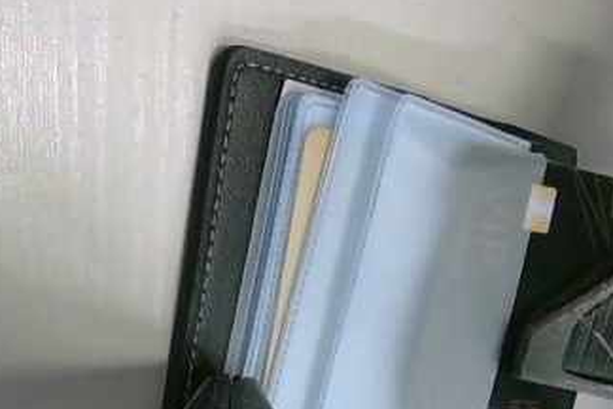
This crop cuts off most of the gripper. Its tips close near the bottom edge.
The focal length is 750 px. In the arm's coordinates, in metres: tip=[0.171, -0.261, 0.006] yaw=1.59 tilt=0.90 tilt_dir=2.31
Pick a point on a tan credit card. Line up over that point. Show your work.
Tan credit card: at (315, 156)
Spot straight below the gripper: (214, 386)
Offset right in the image ≈ 0.018 m
Offset up in the image ≈ 0.046 m
Image right, in the arm's axes = (cos(yaw), sin(yaw)) = (cos(1.59), sin(1.59)) = (-0.019, 1.000)
Image up, in the arm's axes = (-sin(yaw), cos(yaw)) = (-1.000, -0.019)
Move = offset right × image right + offset up × image up = 0.018 × (-0.019, 1.000) + 0.046 × (-1.000, -0.019) = (-0.046, 0.017) m
Goal = tip + move = (0.171, -0.261) + (-0.046, 0.017) = (0.125, -0.244) m
Length of the move = √((-0.046)² + 0.017²) = 0.049 m
Lined up already (within 0.02 m)? 0.049 ≥ 0.02, so no
